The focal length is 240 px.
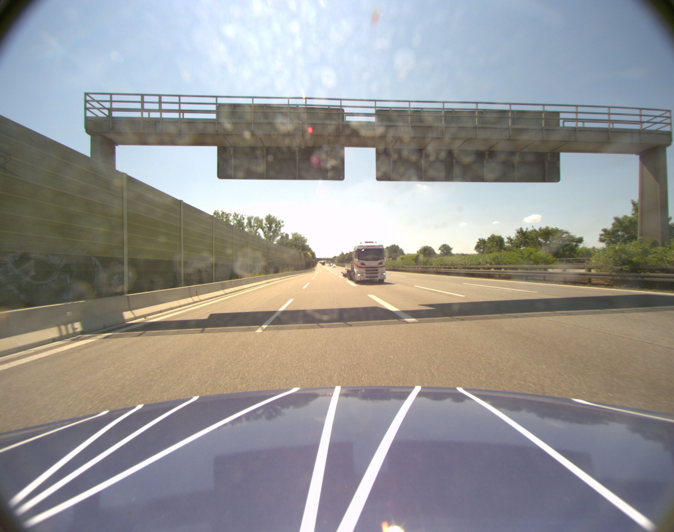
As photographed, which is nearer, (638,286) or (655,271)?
(655,271)

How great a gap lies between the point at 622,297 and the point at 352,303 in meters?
10.9

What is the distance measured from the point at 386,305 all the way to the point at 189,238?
1281cm

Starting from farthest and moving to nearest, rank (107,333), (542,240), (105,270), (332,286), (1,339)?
(542,240)
(332,286)
(105,270)
(107,333)
(1,339)

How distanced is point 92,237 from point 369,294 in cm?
1201

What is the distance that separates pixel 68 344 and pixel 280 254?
34.8 metres

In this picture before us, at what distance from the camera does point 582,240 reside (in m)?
35.2

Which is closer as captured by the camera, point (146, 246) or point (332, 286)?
point (146, 246)

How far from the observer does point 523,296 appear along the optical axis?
424 inches

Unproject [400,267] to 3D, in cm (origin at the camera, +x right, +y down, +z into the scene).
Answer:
(1174, -29, 4490)

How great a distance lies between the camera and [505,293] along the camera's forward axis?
1170 cm

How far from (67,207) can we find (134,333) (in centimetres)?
505

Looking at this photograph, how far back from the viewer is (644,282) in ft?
34.3

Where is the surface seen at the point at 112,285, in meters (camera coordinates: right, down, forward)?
(-8.90, 0.67, 9.31)

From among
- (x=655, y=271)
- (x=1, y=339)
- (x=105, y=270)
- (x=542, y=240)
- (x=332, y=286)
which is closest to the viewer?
(x=1, y=339)

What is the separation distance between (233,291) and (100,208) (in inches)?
333

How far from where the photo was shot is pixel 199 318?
8.36 meters

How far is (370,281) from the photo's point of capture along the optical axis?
22.7 m

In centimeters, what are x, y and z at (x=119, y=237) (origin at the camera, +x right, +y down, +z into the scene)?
(-897, -127, 968)

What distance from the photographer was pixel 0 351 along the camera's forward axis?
469 centimetres

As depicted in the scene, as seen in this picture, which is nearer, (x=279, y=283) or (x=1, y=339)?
(x=1, y=339)

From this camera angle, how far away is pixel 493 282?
58.5ft

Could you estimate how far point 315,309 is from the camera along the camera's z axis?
9.22 meters
